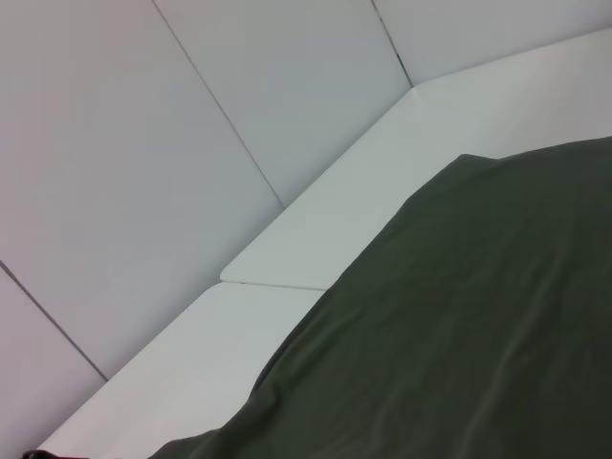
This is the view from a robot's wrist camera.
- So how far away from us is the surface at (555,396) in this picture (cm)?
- 38.8 cm
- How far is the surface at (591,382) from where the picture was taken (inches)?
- 15.0 in
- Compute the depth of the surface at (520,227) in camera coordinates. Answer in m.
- 0.567 m
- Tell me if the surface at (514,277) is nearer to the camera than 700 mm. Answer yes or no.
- yes
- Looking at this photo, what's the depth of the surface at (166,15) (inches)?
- 33.9 in
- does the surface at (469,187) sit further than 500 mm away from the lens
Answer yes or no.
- yes
